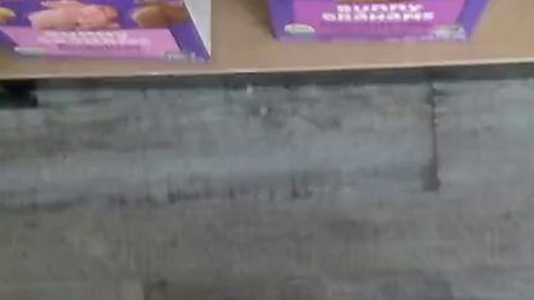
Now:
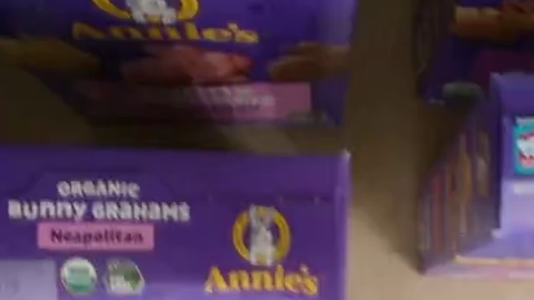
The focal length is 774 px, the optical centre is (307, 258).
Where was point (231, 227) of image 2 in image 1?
out of view
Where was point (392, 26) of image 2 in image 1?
out of view
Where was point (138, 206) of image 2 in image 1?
out of view
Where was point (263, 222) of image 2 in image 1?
out of view
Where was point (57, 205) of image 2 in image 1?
out of view
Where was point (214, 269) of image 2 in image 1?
out of view
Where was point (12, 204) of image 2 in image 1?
out of view
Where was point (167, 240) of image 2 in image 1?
out of view
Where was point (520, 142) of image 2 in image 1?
out of view
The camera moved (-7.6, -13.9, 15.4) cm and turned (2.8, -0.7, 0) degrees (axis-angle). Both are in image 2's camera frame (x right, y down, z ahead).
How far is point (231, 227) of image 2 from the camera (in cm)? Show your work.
Same point in image 1: out of view, so can't triangulate
Depth by eye: about 21.3 cm
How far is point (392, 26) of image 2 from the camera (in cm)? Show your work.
Same point in image 1: out of view, so can't triangulate
Depth by eye: about 42.3 cm
